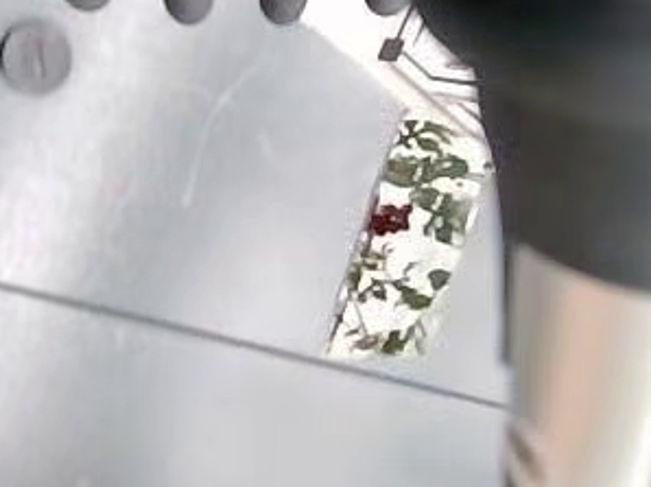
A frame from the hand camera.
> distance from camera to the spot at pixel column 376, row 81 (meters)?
Maybe 0.376m.
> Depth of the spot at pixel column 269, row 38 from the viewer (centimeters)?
The depth is 31.1cm.
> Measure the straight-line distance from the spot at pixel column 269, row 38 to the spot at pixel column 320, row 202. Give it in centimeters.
approx 9.6cm
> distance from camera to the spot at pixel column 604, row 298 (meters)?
That's 0.068m.
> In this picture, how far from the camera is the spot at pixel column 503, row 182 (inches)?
Roughly 2.8in from the viewpoint.
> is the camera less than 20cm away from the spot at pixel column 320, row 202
No
